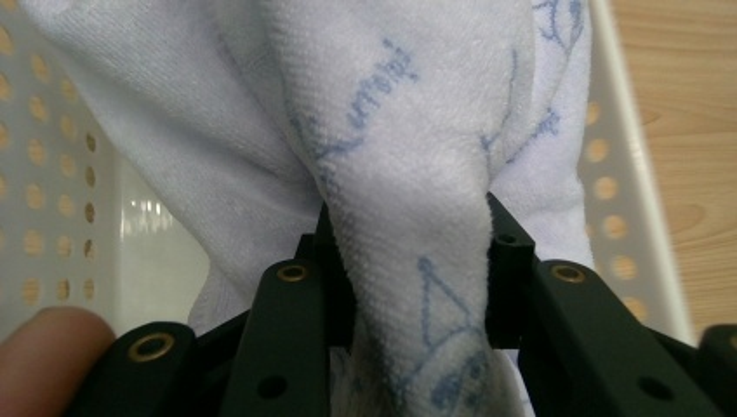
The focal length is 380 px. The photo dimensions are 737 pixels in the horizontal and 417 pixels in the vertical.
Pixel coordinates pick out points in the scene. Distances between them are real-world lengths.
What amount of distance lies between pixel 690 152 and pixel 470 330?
26.8 cm

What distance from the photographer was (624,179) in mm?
134

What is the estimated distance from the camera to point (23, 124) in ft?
0.382

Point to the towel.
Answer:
(409,131)

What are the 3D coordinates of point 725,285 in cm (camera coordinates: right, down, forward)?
(22.0, 4.8, 22.9)

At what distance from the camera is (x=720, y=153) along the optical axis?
9.85 inches

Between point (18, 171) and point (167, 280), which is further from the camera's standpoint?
point (167, 280)

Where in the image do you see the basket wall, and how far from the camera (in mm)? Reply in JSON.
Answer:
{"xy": [54, 174], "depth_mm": 128}

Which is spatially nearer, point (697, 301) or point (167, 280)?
point (167, 280)

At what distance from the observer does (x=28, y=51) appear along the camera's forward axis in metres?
0.122

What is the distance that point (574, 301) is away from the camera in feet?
0.217

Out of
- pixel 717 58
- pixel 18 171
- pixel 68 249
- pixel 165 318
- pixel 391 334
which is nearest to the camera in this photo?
pixel 391 334

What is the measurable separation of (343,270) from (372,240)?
0.044ft

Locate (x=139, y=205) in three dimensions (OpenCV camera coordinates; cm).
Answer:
(-10.3, -0.1, 16.9)

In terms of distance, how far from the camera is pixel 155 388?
0.170 feet

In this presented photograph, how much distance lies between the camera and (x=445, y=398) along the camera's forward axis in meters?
0.069

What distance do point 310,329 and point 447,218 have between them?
1.20 inches

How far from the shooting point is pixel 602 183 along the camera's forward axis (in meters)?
0.141
